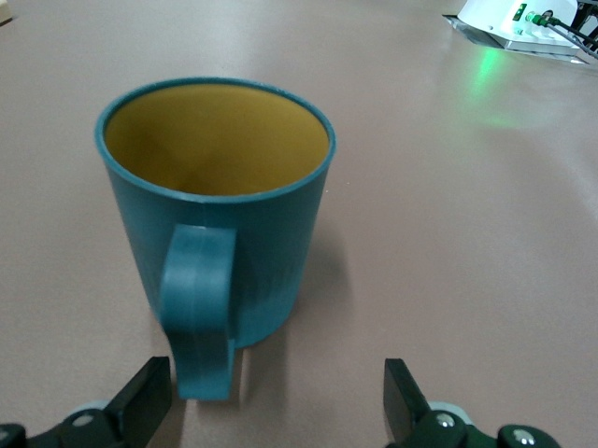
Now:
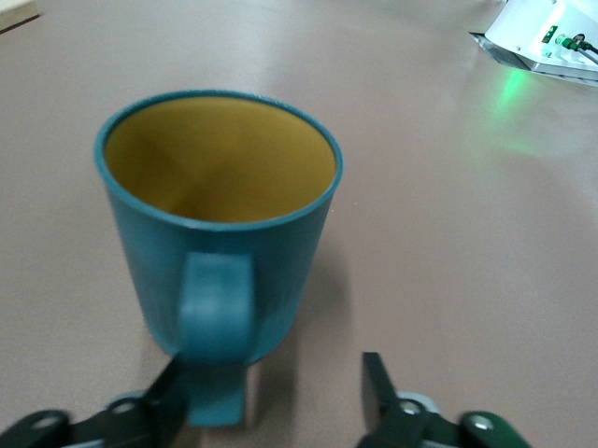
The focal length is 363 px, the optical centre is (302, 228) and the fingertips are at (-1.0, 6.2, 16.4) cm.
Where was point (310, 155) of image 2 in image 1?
[302, 134]
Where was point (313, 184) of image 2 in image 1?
[306, 162]
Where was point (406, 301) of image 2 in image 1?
[403, 280]
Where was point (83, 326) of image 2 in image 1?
[99, 313]
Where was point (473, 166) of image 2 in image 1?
[456, 142]
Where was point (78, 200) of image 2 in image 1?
[78, 195]
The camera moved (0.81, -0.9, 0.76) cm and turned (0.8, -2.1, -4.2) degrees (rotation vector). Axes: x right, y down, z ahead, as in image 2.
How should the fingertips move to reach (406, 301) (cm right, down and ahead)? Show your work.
Match in image 1: (403, 280)
Lens distortion: small
Corrected for the turn = (403, 280) rotated by (-0.8, 2.1, 4.2) degrees = (413, 294)
Shift in x = 413 - 406 = 7 px, too small to triangulate
Depth ≈ 20.7 cm
Right of the camera = (x - centre x) · depth / focal length = (406 - 302) · 20.7 / 363 = 5.9 cm
Down from the camera = (y - centre y) · depth / focal length = (301 - 228) · 20.7 / 363 = 4.2 cm
From the fingertips = (right, down, depth) - fingertips = (5.9, 4.2, 20.7) - (-1.0, 6.2, 16.4) = (6.9, -2.0, 4.3) cm
Between the fingers? no
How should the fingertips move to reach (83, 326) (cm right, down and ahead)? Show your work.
Match in image 1: (99, 313)
Lens distortion: small
Corrected for the turn = (99, 313) rotated by (-0.8, 2.1, 4.2) degrees = (110, 302)
Shift in x = 110 - 83 = 27 px
Pixels from centre = 110 - 302 = -192 px
Depth = (focal length · move right - pixels from centre · move ahead) / shift = (363 · 0.81 - (-192) · 0.76) / 27 = (294.03 - (-145.92)) / 27 = 439.95 / 27 = 16.3 cm
Right of the camera = (x - centre x) · depth / focal length = (83 - 302) · 16.3 / 363 = -9.8 cm
Down from the camera = (y - centre y) · depth / focal length = (326 - 228) · 16.3 / 363 = 4.4 cm
From the fingertips = (right, down, depth) - fingertips = (-9.8, 4.4, 16.3) - (-1.0, 6.2, 16.4) = (-8.8, -1.8, -0.1) cm
Between the fingers? no
